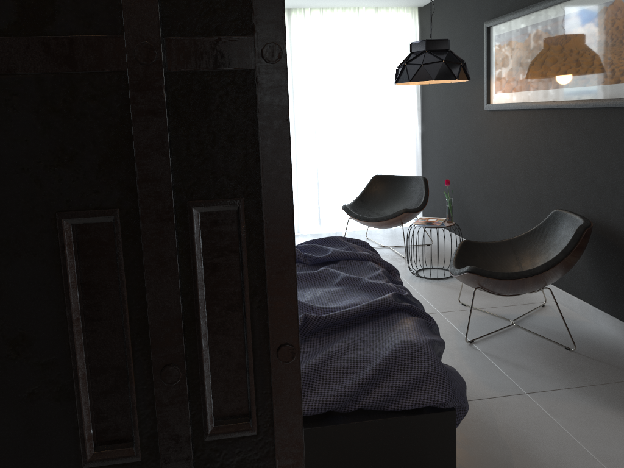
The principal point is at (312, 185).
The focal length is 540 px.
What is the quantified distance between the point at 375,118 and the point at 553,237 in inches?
117

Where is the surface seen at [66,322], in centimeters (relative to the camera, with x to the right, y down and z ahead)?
(-25, 14, 56)

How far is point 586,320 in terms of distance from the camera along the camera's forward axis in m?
3.41

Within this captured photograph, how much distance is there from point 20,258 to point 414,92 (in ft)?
19.3

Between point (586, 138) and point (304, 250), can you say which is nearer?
point (304, 250)

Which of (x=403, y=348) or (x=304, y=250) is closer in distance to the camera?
(x=403, y=348)

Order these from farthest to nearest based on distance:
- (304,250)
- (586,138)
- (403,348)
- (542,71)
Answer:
(542,71)
(586,138)
(304,250)
(403,348)

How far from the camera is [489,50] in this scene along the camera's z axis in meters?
4.47

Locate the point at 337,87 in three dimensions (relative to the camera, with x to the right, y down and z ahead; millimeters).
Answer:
(289, -1099, 6002)

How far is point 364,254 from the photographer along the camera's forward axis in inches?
112

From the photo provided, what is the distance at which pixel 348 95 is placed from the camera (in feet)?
19.9

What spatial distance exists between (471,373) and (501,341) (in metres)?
0.46

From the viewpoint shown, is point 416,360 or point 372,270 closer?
point 416,360

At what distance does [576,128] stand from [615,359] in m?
1.42

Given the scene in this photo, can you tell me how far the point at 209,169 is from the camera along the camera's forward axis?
583 millimetres

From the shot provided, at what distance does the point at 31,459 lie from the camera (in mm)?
572

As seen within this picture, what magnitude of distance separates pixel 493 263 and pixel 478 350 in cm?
72

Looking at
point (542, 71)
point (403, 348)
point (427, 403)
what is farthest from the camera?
point (542, 71)

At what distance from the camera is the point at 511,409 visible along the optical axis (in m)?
2.45

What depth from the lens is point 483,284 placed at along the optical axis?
309 cm

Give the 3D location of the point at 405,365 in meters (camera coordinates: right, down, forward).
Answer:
(0.33, 0.64, 1.91)

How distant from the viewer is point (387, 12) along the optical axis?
5941mm

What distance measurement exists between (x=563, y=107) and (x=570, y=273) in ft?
3.60
